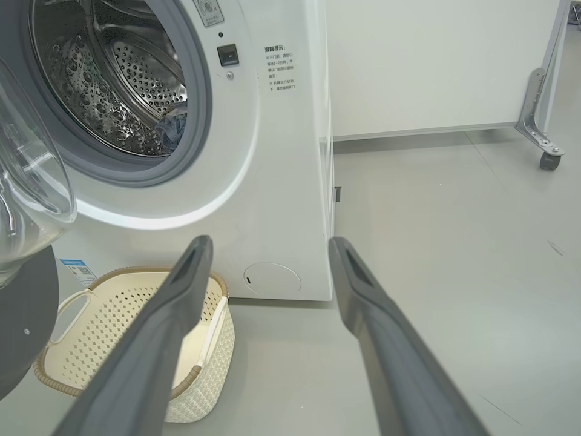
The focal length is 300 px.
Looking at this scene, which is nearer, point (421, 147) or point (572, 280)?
point (572, 280)

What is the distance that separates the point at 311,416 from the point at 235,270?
0.893 ft

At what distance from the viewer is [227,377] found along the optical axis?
533 mm

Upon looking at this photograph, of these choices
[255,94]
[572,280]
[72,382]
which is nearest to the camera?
[255,94]

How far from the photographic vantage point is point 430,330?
569 millimetres

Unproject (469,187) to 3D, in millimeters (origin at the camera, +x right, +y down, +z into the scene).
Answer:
(505, -87, 897)

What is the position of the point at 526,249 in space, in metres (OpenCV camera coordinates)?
(0.512, 0.069, 0.692)

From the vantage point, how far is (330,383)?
0.512 metres

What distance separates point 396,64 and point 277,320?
81.6cm

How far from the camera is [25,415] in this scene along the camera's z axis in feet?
1.499

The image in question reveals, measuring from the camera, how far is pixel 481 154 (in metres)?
1.022

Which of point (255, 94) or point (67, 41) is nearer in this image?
point (255, 94)

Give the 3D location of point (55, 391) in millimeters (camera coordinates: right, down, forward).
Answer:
(-432, 322, 492)

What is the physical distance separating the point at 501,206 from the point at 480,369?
477 millimetres

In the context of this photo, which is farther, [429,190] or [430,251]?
[429,190]

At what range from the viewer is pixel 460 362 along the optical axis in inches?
20.41

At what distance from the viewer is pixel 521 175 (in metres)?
0.903

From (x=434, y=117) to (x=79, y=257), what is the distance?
109.7 cm

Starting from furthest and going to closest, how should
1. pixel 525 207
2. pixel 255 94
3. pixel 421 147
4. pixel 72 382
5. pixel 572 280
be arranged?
pixel 421 147 → pixel 525 207 → pixel 572 280 → pixel 72 382 → pixel 255 94

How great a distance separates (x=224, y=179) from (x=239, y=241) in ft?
0.389

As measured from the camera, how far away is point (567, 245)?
2.251 ft

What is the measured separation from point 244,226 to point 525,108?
1.016m

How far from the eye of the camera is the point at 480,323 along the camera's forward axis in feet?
1.874
